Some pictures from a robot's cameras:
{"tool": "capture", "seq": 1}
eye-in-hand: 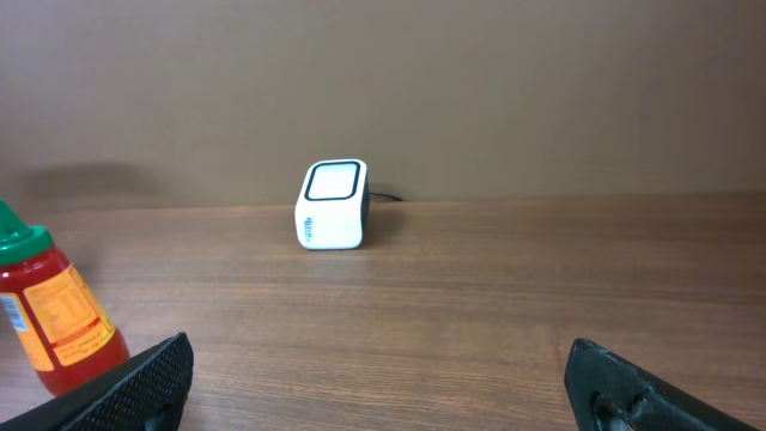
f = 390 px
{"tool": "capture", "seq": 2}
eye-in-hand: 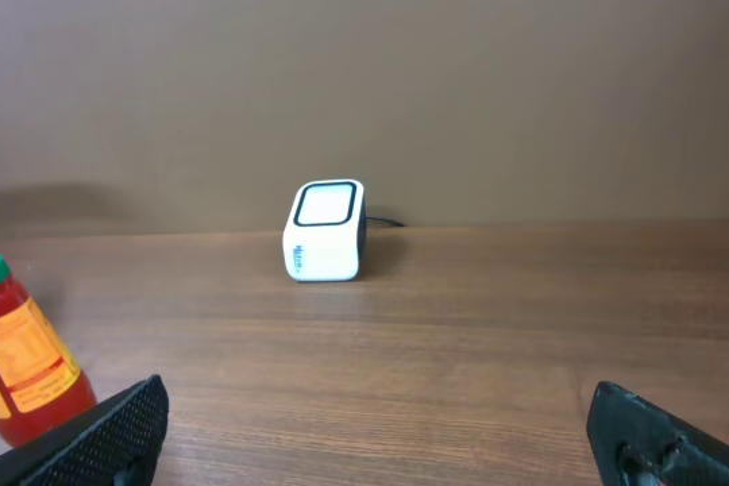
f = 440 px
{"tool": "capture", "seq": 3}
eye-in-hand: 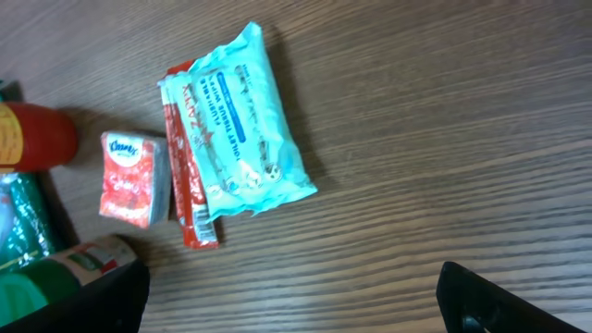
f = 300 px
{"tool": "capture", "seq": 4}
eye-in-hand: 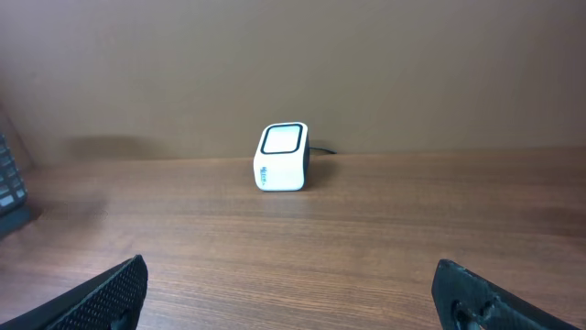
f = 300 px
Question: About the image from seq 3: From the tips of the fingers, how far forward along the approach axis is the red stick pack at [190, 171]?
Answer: about 0.140 m

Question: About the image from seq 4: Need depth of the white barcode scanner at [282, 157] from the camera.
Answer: about 0.513 m

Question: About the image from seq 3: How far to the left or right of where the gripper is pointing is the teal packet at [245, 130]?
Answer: 0.033 m to the left

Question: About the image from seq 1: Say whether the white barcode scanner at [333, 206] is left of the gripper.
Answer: yes

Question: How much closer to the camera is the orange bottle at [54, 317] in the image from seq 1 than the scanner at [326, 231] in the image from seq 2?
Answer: 0.217 m

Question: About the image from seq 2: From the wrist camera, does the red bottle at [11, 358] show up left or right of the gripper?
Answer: left

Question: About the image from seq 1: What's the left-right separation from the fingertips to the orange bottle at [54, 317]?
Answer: 0.248 m to the left

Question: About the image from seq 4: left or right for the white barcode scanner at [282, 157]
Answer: left

